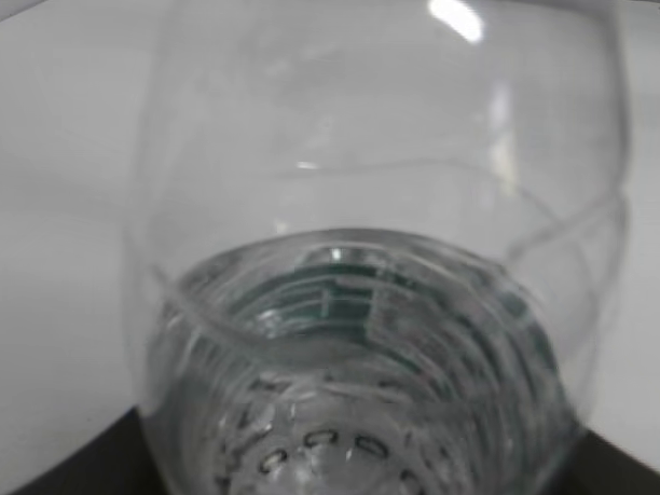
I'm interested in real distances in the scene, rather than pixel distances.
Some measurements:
### If I drew a straight line from the spot at column 461, row 197 to the spot at column 550, row 50, how long would it be? Answer in a sentence.
distance from the spot at column 461, row 197 to the spot at column 550, row 50 is roughly 0.225m

### How much larger is the depth of the spot at column 416, row 97 than that of the spot at column 581, row 313? Answer in a sentence.
The spot at column 416, row 97 sits deeper in the scene than the spot at column 581, row 313, by 0.144m.

### How much distance separates the camera from the spot at column 388, row 92? Answer in a sentence.
In this image, the depth of the spot at column 388, row 92 is roughly 0.357m.

### What's the z-distance of the spot at column 461, row 197 from the camera? Answer in a sentence.
The camera sees the spot at column 461, row 197 at a depth of 0.273m.

### What depth would a depth sensor at the camera report for the spot at column 203, row 244? Answer in a sentence.
The camera depth at the spot at column 203, row 244 is 0.235m.

